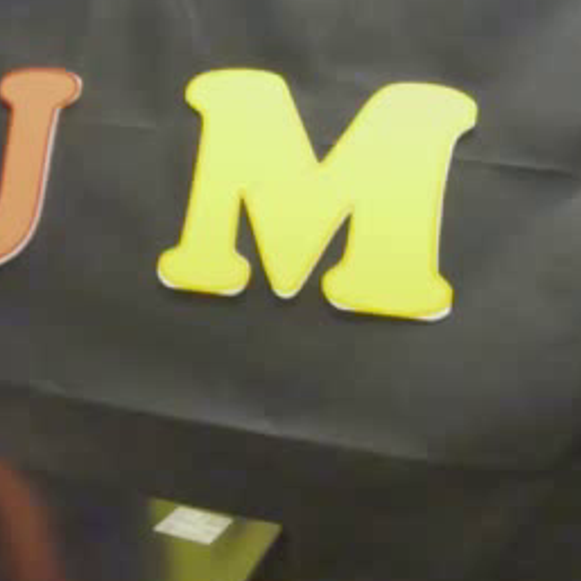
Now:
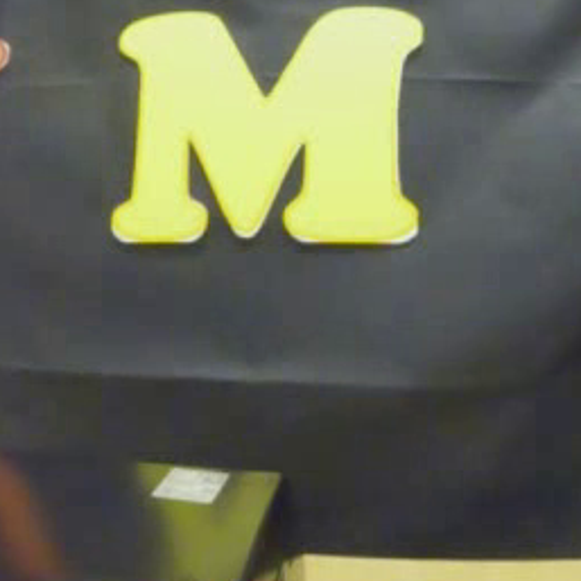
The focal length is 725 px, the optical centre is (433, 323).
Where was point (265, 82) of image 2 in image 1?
[321, 148]
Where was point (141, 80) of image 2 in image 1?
[202, 131]
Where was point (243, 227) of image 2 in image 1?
[282, 286]
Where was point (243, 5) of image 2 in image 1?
[307, 68]
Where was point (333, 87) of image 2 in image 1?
[384, 160]
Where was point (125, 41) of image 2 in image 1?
[192, 92]
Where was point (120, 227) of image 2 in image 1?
[166, 271]
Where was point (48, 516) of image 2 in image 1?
[51, 536]
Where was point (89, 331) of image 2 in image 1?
[123, 366]
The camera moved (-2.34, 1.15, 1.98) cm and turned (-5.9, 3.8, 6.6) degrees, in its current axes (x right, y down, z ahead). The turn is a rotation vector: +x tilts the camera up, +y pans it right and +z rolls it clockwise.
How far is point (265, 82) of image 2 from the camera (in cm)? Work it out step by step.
In image 1: (321, 148)
Lens distortion: too large to triangulate
Depth by eye ~ 70.3 cm
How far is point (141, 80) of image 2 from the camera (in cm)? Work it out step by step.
In image 1: (202, 131)
Lens distortion: too large to triangulate
Depth by eye ~ 68.8 cm
